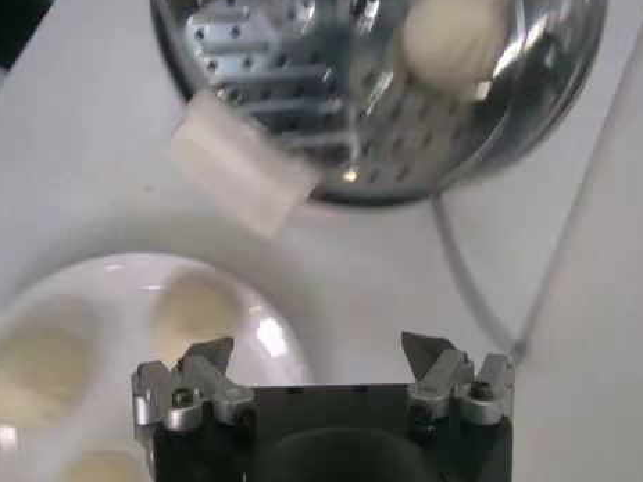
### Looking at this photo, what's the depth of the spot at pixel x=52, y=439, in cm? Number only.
39.5

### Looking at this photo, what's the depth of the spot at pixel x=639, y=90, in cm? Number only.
58.6

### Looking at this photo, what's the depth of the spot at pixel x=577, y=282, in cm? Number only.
54.1

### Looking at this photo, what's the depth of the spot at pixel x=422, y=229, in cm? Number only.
50.0

